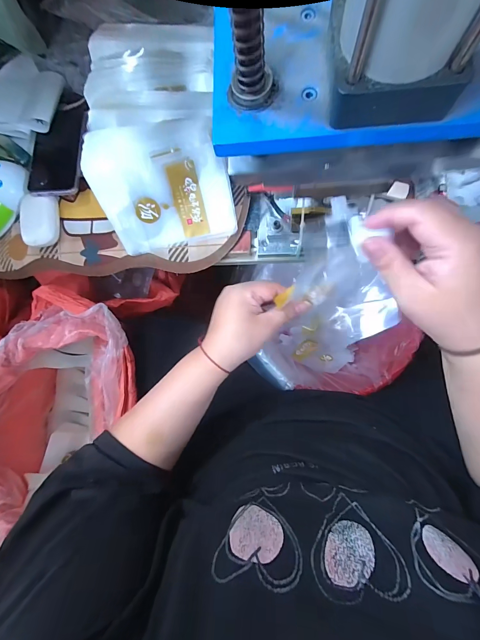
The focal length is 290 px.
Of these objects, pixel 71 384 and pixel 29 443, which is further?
pixel 71 384

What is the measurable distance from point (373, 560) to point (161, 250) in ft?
1.42

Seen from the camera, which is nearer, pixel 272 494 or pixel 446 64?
pixel 446 64

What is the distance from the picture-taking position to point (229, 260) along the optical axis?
0.45m

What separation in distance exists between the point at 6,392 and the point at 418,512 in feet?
2.07

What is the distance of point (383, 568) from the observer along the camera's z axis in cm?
21.4

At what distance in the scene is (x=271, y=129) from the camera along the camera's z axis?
20.3cm

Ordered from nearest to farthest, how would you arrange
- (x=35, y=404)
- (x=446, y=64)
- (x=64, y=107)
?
(x=446, y=64) < (x=64, y=107) < (x=35, y=404)

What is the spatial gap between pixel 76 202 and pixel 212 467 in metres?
0.46

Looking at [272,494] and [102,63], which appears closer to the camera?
[272,494]

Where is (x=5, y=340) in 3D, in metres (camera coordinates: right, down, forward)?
(-0.397, 0.035, 0.484)

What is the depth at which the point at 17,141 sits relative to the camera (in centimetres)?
47.5

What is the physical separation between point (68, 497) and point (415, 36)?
1.463ft

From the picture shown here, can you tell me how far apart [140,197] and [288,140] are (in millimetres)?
273

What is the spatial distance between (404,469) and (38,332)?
56.4 cm

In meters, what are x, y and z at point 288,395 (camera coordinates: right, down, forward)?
(0.082, 0.128, 0.485)

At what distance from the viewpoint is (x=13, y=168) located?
1.530ft

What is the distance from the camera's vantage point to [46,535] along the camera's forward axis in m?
0.26

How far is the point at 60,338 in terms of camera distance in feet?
1.59

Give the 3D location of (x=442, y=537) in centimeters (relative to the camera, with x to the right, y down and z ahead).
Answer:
(16.0, 17.2, 22.7)

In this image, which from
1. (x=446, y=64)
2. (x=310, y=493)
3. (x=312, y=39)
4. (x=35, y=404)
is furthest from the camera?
(x=35, y=404)

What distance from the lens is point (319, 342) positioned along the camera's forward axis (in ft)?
2.65

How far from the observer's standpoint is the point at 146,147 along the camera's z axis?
0.39 metres
